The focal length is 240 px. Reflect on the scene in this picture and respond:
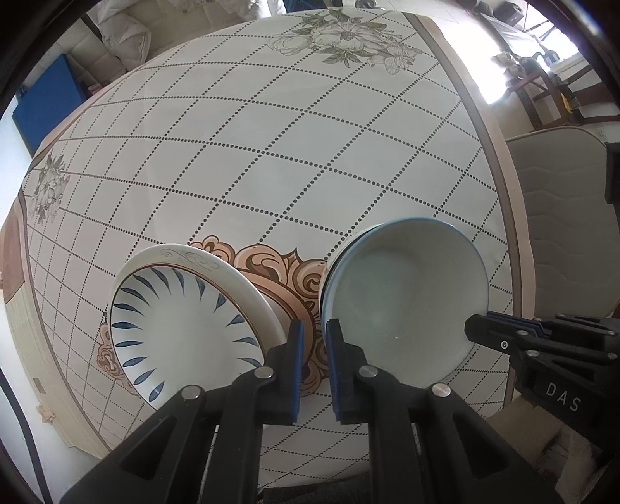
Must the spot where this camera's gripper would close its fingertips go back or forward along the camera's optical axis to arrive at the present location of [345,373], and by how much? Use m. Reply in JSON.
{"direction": "back", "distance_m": 0.051}

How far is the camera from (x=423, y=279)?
0.167 m

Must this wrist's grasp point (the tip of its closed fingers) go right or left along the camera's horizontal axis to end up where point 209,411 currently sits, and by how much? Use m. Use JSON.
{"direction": "left", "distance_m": 0.032}

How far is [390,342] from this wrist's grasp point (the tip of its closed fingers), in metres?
0.082

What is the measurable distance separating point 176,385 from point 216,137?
0.271 metres

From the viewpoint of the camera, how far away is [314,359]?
23.1 centimetres

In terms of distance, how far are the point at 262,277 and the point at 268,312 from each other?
0.181ft

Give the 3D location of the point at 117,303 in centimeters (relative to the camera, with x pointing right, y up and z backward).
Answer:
(-19.4, -4.0, -17.6)

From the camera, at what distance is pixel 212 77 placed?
0.198 metres

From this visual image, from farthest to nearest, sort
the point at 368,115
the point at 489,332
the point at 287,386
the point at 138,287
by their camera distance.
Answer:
the point at 368,115, the point at 138,287, the point at 489,332, the point at 287,386

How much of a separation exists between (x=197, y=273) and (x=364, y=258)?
0.126 metres

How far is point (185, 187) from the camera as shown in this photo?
211 millimetres

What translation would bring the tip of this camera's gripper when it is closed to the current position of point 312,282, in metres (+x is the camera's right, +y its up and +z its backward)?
(0.001, 0.017, -0.093)

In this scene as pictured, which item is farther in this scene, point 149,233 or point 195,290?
point 149,233

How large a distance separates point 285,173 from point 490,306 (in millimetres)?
286

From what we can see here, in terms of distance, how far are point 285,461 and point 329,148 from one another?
395 mm

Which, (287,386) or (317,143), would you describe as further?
(317,143)

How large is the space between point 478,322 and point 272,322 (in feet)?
0.481

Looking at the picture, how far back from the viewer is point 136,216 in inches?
8.32

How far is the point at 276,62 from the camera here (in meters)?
0.199

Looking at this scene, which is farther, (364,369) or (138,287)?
(138,287)

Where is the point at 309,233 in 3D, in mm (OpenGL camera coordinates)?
(-2, 28, -220)

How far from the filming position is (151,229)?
0.213 m

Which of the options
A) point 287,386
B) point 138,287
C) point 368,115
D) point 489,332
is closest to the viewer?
point 287,386

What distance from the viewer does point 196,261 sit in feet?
0.559

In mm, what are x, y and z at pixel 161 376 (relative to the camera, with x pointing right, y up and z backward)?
(-167, -126, -204)

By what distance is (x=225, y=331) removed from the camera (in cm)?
19.7
